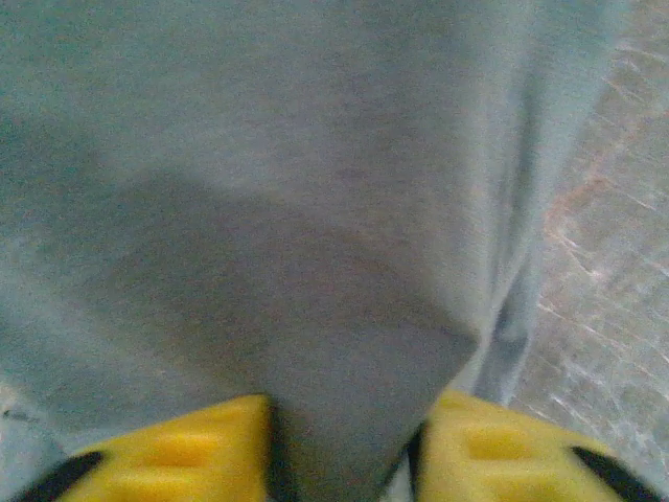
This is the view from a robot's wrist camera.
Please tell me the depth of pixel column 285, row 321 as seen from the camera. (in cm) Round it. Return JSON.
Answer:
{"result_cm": 11}
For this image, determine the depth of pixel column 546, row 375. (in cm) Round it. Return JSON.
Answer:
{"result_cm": 14}
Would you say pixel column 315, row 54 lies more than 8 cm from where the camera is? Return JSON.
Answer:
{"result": true}
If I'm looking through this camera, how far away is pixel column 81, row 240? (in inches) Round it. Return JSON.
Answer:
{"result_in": 5}
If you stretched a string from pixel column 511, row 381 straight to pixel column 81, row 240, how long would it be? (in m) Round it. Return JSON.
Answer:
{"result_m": 0.15}
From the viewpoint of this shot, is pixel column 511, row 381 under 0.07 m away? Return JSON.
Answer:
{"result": false}
